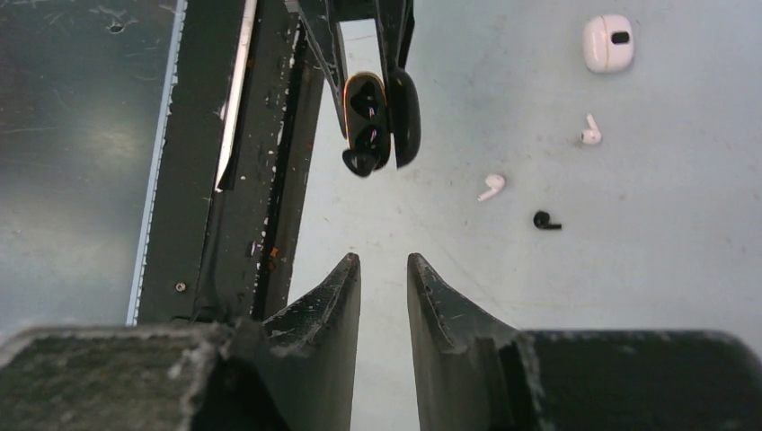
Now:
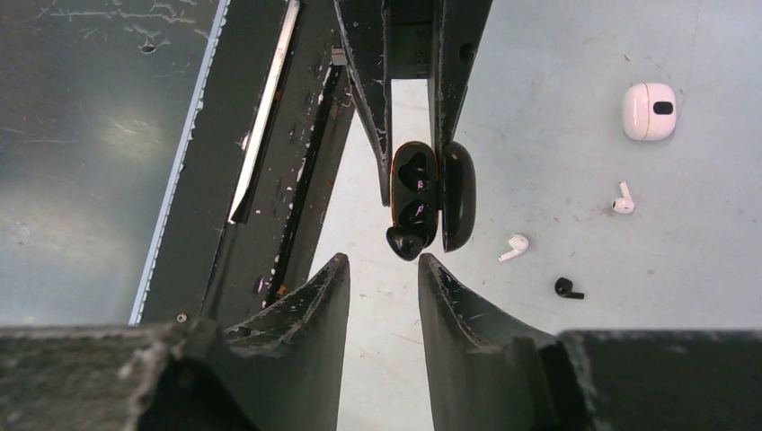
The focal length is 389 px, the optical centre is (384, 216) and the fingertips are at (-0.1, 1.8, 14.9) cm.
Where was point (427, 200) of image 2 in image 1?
[379, 125]
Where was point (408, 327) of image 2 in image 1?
[397, 273]
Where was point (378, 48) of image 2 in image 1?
out of view
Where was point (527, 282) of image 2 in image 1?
[507, 218]
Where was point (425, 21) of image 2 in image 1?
out of view
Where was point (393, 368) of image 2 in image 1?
[387, 314]
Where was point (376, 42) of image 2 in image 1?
out of view
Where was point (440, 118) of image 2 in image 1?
[384, 48]
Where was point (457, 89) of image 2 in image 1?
[395, 18]
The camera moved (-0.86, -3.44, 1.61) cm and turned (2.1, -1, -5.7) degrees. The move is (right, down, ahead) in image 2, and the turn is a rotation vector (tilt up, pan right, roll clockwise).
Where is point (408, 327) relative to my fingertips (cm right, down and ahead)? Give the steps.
Same point in image 1: (397, 273)
Lens distortion: small
With the camera's turn undone = (397, 273) rotated by (-2.1, 1, 5.7) degrees = (397, 289)
Disparity in y = 289 - 327 = -38 px
Pixels from centre = 289 - 216 = 73 px
Depth = (focal length · move down - pixels from centre · move ahead) / disparity = (389 · (-3.44) - 73 · 1.61) / (-38) = (-1338.16 - 117.53) / (-38) = -1455.69 / (-38) = 38.3 cm
Right of the camera = (x - centre x) · depth / focal length = (408 - 384) · 38.3 / 389 = 2.4 cm
Down from the camera = (y - centre y) · depth / focal length = (327 - 216) · 38.3 / 389 = 10.9 cm
Offset = (right, down, depth) - fingertips = (2.4, 10.9, 38.3) - (-0.1, 1.8, 14.9) = (2.5, 9.1, 23.4) cm
Between the fingers? no
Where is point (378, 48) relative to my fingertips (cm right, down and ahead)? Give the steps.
Same point in image 1: out of view, so can't triangulate
Depth by eye ≈ 16.8 cm
Right of the camera = (x - centre x) · depth / focal length = (378 - 384) · 16.8 / 389 = -0.3 cm
Down from the camera = (y - centre y) · depth / focal length = (48 - 216) · 16.8 / 389 = -7.3 cm
Offset = (right, down, depth) - fingertips = (-0.3, -7.3, 16.8) - (-0.1, 1.8, 14.9) = (-0.2, -9.1, 1.9) cm
Between the fingers? no
